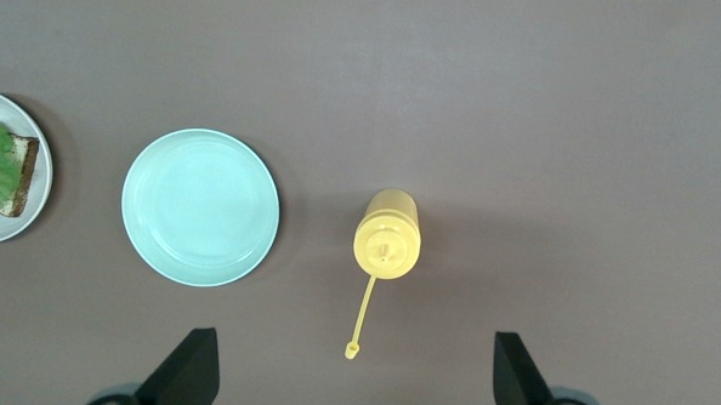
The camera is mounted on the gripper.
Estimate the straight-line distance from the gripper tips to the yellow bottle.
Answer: 26.3 cm.
